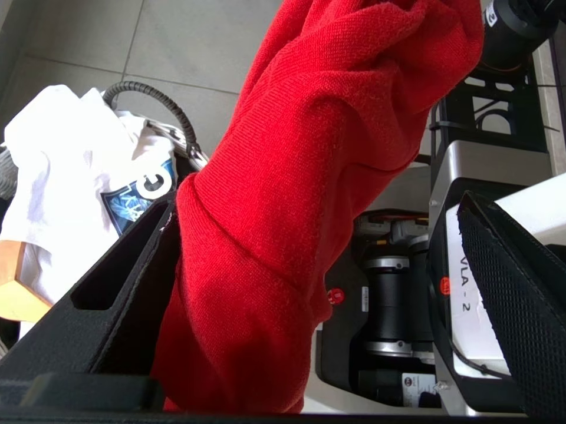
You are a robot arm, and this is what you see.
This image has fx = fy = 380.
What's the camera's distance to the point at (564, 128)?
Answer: approximately 109.8 cm
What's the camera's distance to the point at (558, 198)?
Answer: approximately 30.5 cm
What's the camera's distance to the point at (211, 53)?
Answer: approximately 101.2 cm
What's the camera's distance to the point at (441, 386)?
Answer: approximately 43.2 cm
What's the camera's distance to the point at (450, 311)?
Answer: approximately 43.8 cm
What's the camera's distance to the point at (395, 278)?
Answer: approximately 68.7 cm
